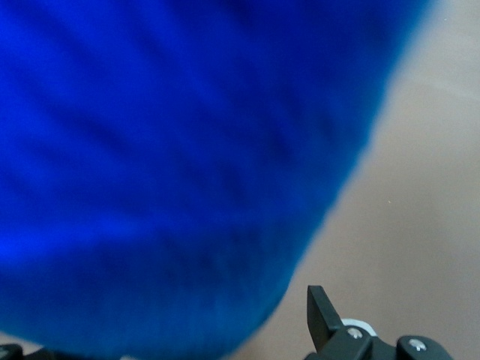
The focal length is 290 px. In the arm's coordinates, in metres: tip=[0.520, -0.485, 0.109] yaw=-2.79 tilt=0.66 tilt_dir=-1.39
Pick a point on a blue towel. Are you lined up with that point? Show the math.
Blue towel: pixel (184, 138)
Spot straight below the gripper: (217, 312)
Offset right in the image: about -0.033 m
Offset up in the image: about 0.113 m
Image right, in the arm's axes = (cos(yaw), sin(yaw)) = (cos(-2.79), sin(-2.79)) = (-0.939, -0.344)
Image up, in the arm's axes = (-sin(yaw), cos(yaw)) = (0.344, -0.939)
Move = offset right * image right + offset up * image up = -0.033 * (-0.939, -0.344) + 0.113 * (0.344, -0.939) = (0.070, -0.095) m
Target = tip + move = (0.520, -0.485) + (0.070, -0.095) = (0.590, -0.580) m
Distance to move = sqrt(0.070^2 + (-0.095)^2) = 0.118 m
Lined up (within 0.02 m)? 0.118 >= 0.02, so no
